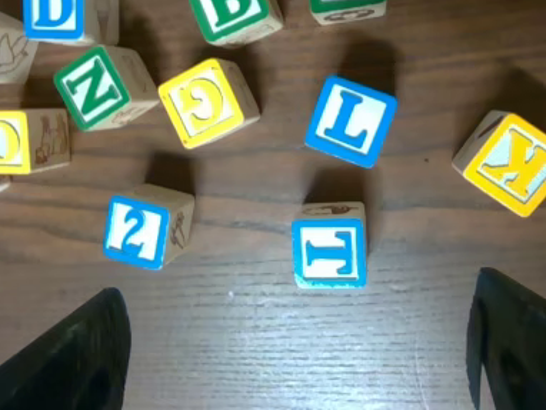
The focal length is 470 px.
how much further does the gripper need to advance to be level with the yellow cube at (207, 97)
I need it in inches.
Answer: 4.5 in
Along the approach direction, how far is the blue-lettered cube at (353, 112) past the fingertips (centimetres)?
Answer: 10.3 cm
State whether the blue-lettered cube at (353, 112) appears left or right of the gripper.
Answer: right
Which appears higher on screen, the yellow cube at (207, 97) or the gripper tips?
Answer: the yellow cube at (207, 97)
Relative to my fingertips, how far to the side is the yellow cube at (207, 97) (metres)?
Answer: 0.034 m to the left
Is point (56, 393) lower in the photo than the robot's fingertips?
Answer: yes
